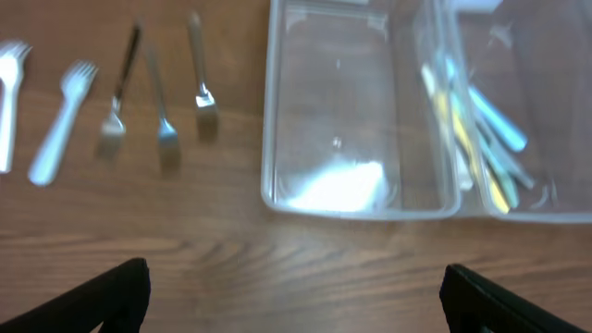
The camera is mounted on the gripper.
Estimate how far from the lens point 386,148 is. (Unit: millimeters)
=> That's 387 mm.
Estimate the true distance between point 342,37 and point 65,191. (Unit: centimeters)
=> I'd say 39.8 cm.
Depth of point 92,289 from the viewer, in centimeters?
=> Estimated at 7.1 cm.
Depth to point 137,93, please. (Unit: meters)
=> The depth is 0.372 m.
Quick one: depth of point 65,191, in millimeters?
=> 332 mm.
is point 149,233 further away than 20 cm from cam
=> yes
